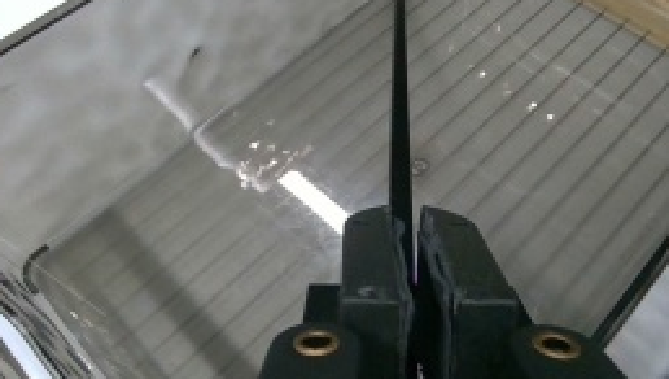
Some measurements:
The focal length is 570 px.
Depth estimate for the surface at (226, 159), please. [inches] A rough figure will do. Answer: 9 inches
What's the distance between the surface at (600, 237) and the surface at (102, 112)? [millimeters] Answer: 173 millimeters
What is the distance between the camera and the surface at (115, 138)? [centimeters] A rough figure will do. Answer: 20 centimeters
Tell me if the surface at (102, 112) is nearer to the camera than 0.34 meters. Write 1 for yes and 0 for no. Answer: 1
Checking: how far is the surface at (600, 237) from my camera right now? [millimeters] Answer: 193 millimeters
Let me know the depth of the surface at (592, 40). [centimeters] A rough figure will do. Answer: 24 centimeters
